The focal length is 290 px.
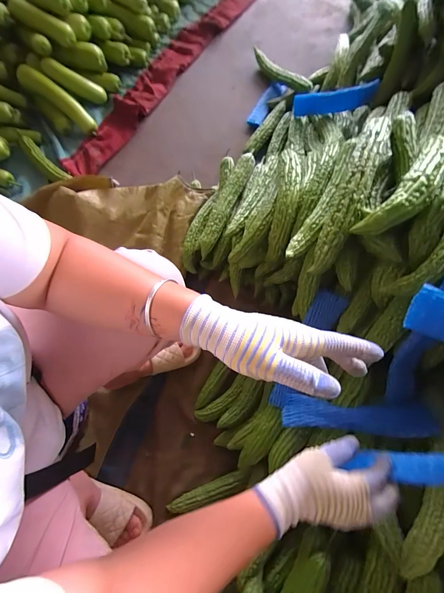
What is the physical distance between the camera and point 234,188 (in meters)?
0.738

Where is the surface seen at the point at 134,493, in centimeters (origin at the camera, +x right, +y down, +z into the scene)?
(-19.5, 43.9, 64.6)

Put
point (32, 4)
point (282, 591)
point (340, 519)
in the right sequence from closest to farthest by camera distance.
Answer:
point (340, 519) → point (282, 591) → point (32, 4)

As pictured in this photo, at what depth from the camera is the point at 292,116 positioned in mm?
886

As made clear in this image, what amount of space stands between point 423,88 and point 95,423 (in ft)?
3.861

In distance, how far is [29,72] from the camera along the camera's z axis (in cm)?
89.4

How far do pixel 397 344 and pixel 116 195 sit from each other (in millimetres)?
803

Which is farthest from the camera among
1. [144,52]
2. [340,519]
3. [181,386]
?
[144,52]

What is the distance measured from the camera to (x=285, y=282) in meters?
0.665

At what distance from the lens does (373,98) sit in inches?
31.74

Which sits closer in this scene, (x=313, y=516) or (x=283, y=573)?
(x=313, y=516)

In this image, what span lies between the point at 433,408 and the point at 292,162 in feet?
1.659

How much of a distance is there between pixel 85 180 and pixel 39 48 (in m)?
0.455

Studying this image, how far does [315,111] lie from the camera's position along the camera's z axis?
826 mm

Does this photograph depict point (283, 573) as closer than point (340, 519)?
No

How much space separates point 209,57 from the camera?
109.3cm

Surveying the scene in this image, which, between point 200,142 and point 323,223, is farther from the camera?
point 200,142

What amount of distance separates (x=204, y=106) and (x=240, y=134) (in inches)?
6.15

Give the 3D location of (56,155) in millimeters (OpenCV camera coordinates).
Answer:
(-535, -456, 933)

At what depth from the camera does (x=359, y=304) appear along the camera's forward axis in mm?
529

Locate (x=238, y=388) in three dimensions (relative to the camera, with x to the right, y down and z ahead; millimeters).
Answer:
(39, 215, 677)

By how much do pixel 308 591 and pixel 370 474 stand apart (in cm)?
25.9

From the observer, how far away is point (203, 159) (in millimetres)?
1028
